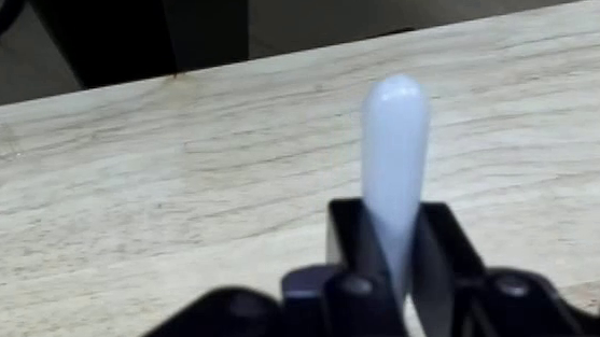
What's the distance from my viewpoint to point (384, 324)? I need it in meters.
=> 0.118 m.
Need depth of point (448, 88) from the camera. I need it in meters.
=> 0.396 m.
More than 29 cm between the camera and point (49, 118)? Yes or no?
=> Yes.
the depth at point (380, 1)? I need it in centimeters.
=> 115.0 cm.
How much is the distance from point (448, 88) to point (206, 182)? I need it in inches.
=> 5.1 in.
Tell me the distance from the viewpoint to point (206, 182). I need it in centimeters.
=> 37.6 cm.
